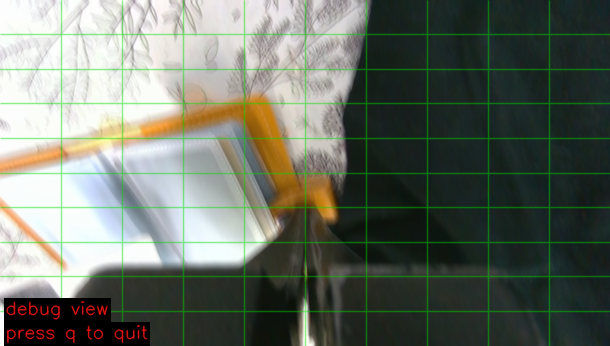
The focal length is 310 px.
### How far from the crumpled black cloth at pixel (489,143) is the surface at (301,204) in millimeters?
Roughly 78 mm in a straight line.

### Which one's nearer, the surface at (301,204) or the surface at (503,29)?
Should be the surface at (503,29).

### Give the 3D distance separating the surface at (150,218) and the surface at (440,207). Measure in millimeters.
134 mm

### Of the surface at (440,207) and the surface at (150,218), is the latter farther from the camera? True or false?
True

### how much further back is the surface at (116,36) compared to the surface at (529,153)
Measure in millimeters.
The surface at (116,36) sits 26 mm further back.

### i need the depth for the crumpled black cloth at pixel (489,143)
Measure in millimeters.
Depth: 99 mm.

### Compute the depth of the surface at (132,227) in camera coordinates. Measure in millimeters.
The camera is 158 mm from the surface at (132,227).

